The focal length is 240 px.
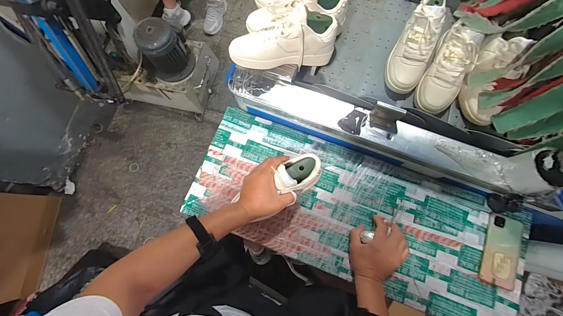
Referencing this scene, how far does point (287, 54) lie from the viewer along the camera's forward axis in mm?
554

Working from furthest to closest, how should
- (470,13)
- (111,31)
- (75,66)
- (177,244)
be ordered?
(111,31) > (75,66) > (470,13) > (177,244)

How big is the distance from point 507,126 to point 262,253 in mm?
937

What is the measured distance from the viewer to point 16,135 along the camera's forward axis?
1.076m

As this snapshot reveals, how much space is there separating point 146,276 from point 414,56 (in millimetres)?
749

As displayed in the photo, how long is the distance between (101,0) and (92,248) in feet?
3.870

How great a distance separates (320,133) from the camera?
0.646 m

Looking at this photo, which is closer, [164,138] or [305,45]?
[305,45]

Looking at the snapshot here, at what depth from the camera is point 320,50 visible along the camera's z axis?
0.559 meters

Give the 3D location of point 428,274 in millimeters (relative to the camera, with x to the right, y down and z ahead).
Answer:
(349, 278, 561)

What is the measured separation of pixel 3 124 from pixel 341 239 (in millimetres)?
1450

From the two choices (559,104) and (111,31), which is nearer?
(559,104)

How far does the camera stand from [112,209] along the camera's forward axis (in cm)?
130.7

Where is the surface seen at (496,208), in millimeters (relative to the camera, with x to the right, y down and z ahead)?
(525, 124, 577)

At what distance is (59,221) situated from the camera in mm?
1292

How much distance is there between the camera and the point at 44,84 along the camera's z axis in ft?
3.645

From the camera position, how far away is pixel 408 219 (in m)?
0.601

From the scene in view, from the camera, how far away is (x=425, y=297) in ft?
1.828

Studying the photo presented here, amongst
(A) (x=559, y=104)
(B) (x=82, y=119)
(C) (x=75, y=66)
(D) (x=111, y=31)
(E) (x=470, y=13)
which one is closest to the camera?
(A) (x=559, y=104)

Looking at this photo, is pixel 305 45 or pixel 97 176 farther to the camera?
pixel 97 176

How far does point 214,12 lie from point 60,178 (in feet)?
4.337

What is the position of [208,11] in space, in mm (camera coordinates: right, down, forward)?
(-465, -933, 1502)

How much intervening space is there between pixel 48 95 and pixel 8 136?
0.243 m
